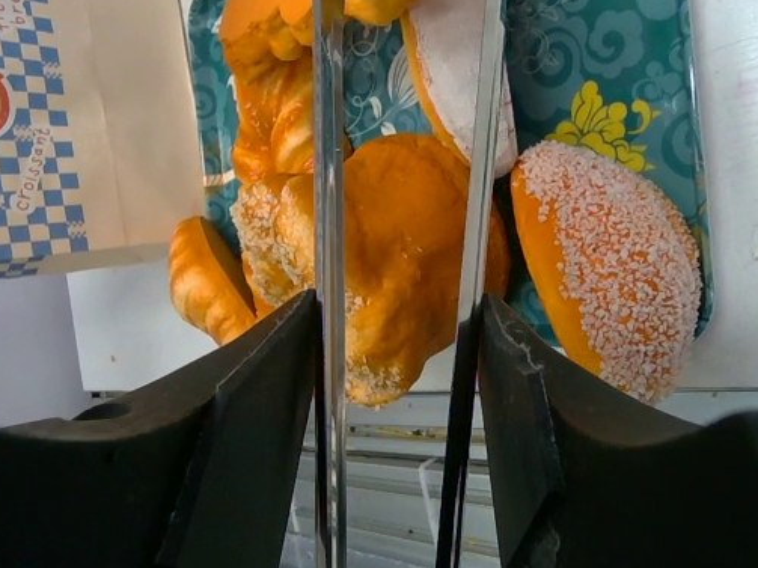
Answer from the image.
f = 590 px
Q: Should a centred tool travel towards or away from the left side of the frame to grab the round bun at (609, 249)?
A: away from
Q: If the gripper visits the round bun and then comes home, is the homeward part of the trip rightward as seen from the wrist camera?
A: no
